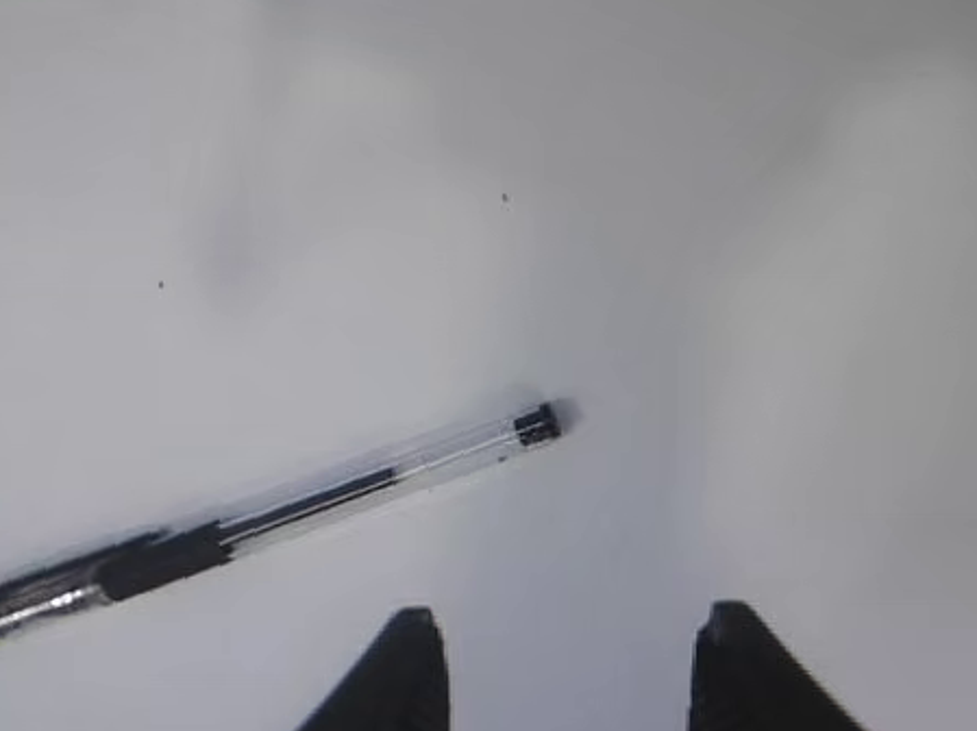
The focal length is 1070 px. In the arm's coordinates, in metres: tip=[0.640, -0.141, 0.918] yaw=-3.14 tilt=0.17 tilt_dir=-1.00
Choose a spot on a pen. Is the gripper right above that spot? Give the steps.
Pen: pixel (318, 501)
Going straight down, the gripper lands at: (602, 376)
Error right in the picture ≈ -0.065 m
Error up in the picture ≈ -0.030 m
Picture right, in the arm's axes = (cos(yaw), sin(yaw)) = (cos(-3.14), sin(-3.14)) = (-1.000, -0.002)
Picture up, in the arm's axes = (-sin(yaw), cos(yaw)) = (0.002, -1.000)
Move = error right × picture right + error up × picture up = -0.065 × (-1.000, -0.002) + (-0.030) × (0.002, -1.000) = (0.065, 0.030) m
Goal = tip + move = (0.640, -0.141) + (0.065, 0.030) = (0.705, -0.111) m
Length of the move = √(0.065² + 0.030²) = 0.072 m
Lined up (within 0.02 m)? 0.072 ≥ 0.02, so no
